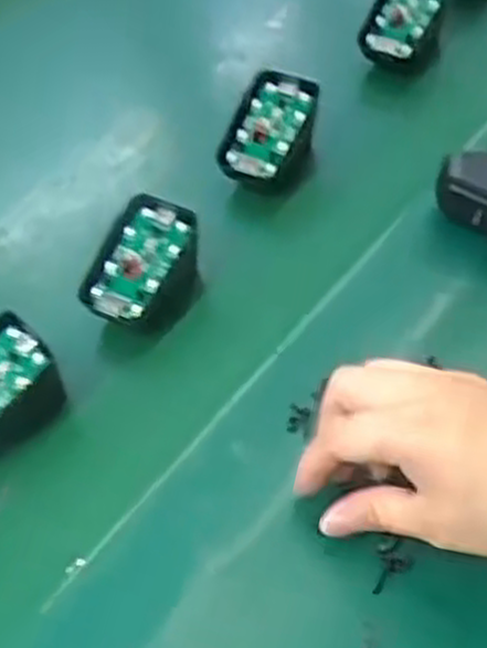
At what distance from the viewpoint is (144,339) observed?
47.6cm

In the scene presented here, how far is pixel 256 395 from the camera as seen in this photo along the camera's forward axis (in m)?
0.449

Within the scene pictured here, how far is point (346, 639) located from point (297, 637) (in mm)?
21

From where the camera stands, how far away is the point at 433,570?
365 mm

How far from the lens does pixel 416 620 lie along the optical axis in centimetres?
35.2

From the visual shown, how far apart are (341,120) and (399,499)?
0.315 meters

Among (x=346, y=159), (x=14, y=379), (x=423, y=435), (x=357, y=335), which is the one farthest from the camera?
(x=346, y=159)

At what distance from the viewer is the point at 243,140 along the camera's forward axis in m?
0.539

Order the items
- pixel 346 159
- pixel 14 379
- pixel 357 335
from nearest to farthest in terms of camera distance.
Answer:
pixel 14 379, pixel 357 335, pixel 346 159

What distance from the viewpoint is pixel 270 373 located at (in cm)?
46.1

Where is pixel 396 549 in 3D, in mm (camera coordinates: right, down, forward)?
(68, 100, 370)

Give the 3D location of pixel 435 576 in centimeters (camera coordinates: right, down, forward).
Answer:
(8.4, 11.0, 36.3)

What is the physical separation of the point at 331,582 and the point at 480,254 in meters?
0.217

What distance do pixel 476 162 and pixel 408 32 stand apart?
6.55 inches

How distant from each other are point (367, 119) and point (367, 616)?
352 millimetres

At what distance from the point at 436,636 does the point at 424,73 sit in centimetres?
39.6

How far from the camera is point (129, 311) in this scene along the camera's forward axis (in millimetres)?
460

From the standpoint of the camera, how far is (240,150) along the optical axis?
0.534m

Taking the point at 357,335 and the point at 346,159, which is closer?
the point at 357,335

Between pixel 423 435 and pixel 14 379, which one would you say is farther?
pixel 14 379

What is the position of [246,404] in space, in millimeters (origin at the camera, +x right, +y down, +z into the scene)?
(2, 42, 442)

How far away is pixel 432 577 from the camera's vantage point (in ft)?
1.191
